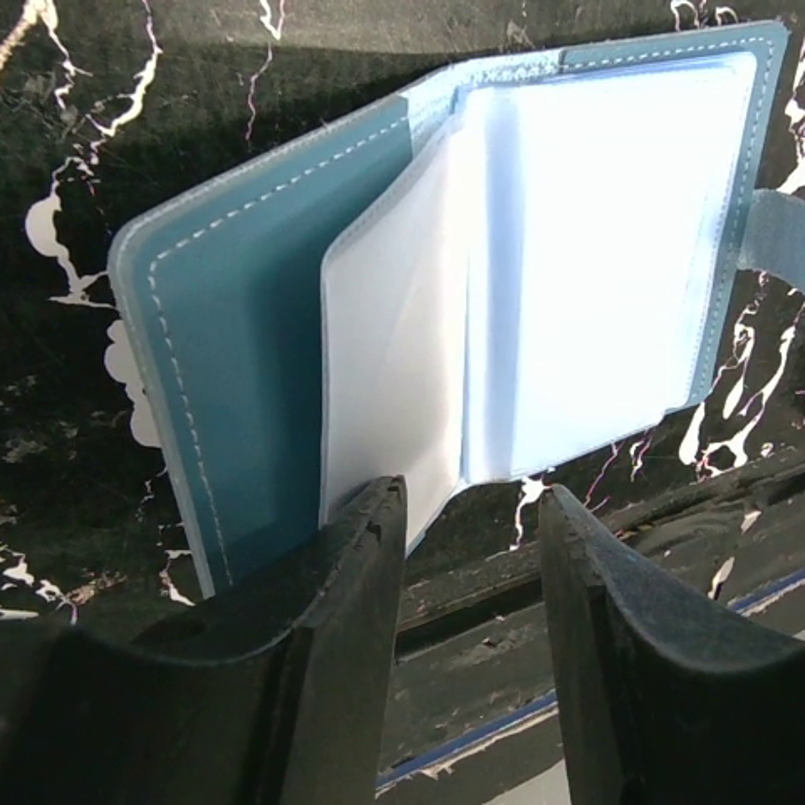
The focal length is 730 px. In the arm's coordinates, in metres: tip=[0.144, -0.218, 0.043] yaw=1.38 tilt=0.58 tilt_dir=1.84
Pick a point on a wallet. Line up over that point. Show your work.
Wallet: pixel (426, 301)
Spot straight below the gripper: (428, 447)
Gap right in the image ~ 0.001 m
Gap up in the image ~ 0.036 m
Image right, in the arm's axes = (cos(yaw), sin(yaw)) = (cos(1.38), sin(1.38)) = (0.190, 0.982)
Image up, in the arm's axes = (-sin(yaw), cos(yaw)) = (-0.982, 0.190)
Move = gap right * image right + gap up * image up = 0.001 * (0.190, 0.982) + 0.036 * (-0.982, 0.190) = (-0.035, 0.008) m
New position = tip + move = (0.144, -0.218) + (-0.035, 0.008) = (0.109, -0.210) m
Distance to move = sqrt((-0.035)**2 + 0.008**2) = 0.036 m
Lined up already (within 0.02 m)? 0.036 >= 0.02, so no
